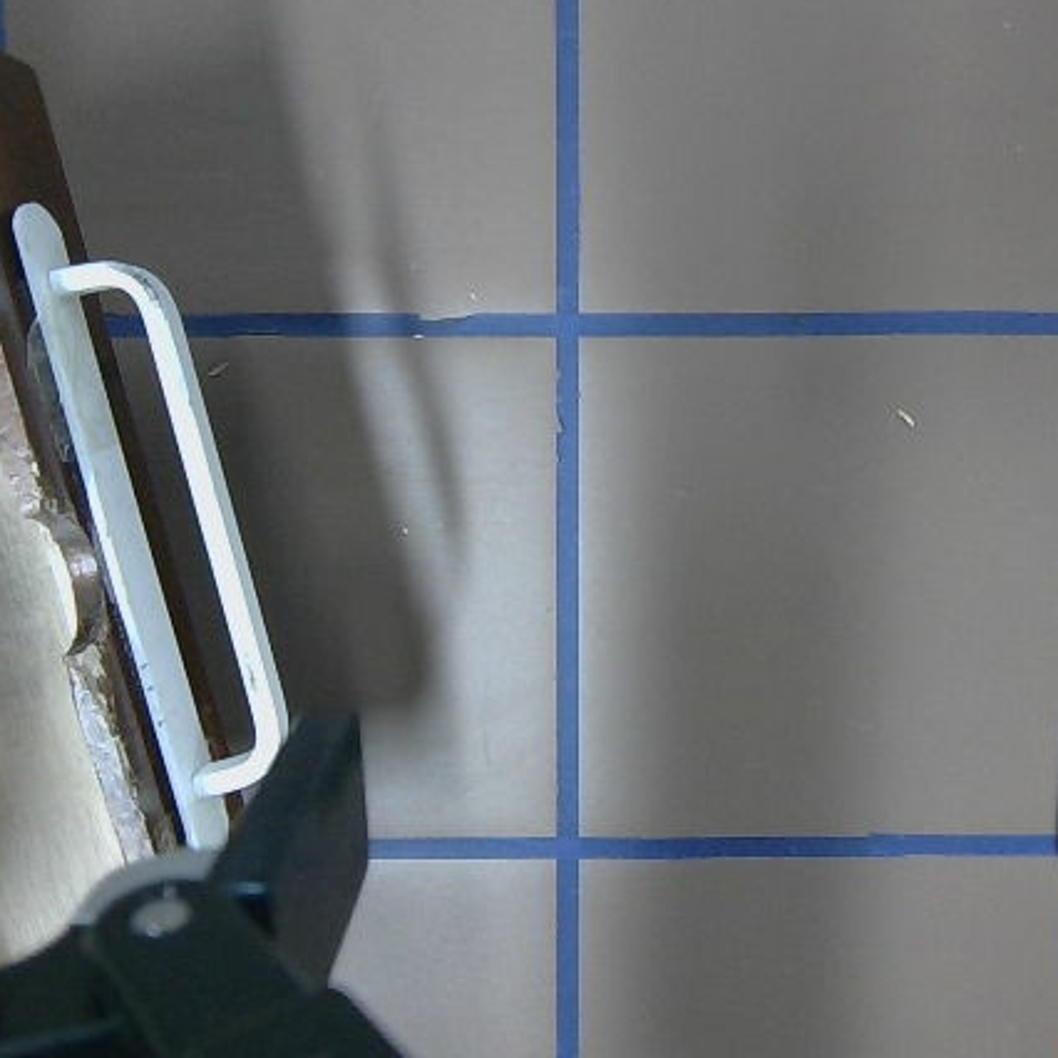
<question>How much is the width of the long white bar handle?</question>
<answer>I'd estimate 4.0 cm.</answer>
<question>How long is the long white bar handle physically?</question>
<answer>16.6 cm end to end.</answer>
